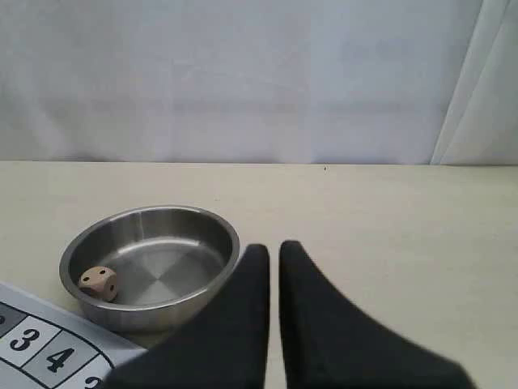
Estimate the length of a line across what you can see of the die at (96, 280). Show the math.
Real size ≈ 3.5 cm
Opposite edges: (82, 276), (115, 287)
Size in pixels = √((115 − 82)² + (287 − 276)²) = 35 px
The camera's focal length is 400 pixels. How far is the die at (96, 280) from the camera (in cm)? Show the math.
Depth = focal length × real size ÷ size in pixels = 400 × 3.5 ÷ 35 = 40.0 cm
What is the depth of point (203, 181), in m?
0.667
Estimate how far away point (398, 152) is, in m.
0.721
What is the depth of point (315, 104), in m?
0.665
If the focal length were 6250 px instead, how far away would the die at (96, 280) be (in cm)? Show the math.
Depth = focal length × real size ÷ size in pixels = 6250 × 3.5 ÷ 35 = 625.0 cm
